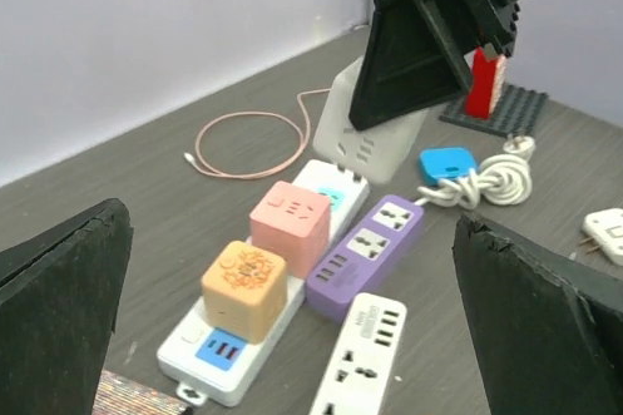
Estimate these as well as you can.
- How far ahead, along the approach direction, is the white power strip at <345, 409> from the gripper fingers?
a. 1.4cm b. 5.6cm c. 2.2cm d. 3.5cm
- d. 3.5cm
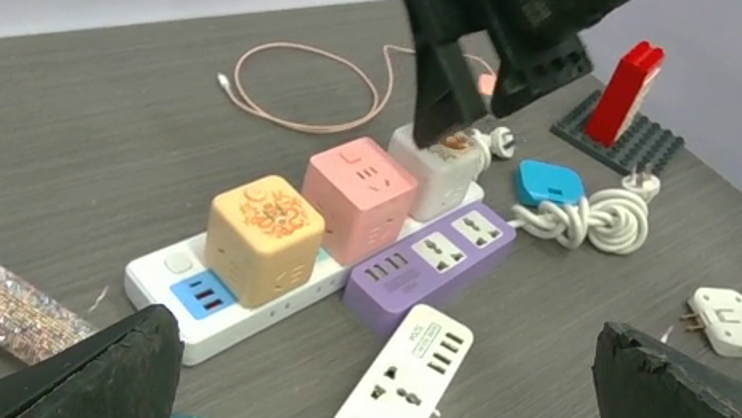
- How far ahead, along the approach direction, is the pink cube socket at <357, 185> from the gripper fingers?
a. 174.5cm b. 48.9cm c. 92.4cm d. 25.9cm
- d. 25.9cm
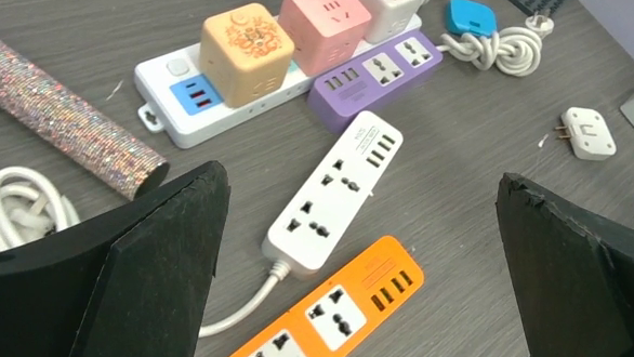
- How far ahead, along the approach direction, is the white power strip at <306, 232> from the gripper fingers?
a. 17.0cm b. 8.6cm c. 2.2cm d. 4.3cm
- b. 8.6cm
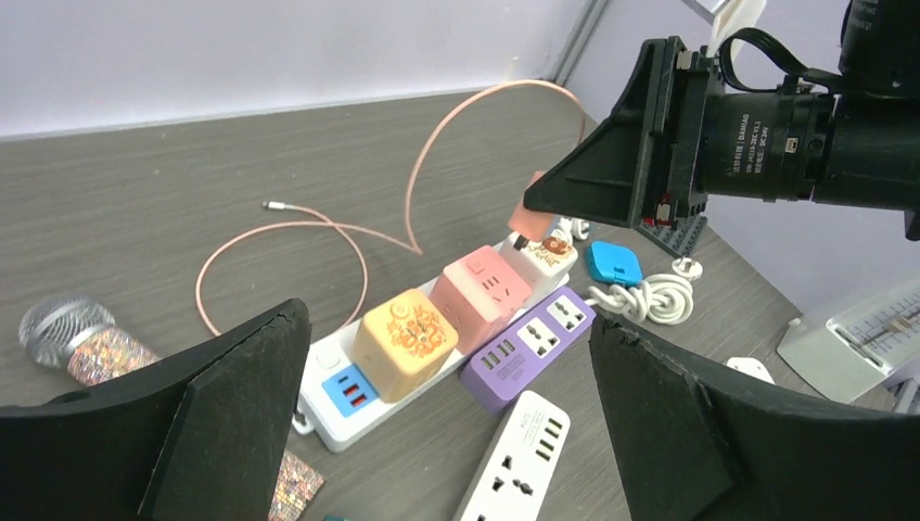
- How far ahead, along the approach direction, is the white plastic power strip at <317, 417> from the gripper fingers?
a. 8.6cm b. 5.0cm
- b. 5.0cm
